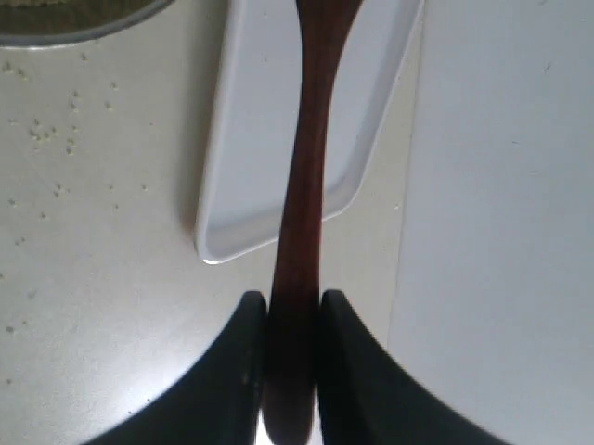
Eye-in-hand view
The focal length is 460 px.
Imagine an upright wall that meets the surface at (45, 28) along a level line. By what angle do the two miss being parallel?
29 deg
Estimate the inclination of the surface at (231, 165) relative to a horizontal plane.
2 deg
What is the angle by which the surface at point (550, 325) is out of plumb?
4 deg
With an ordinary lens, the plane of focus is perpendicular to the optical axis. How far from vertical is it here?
29 deg
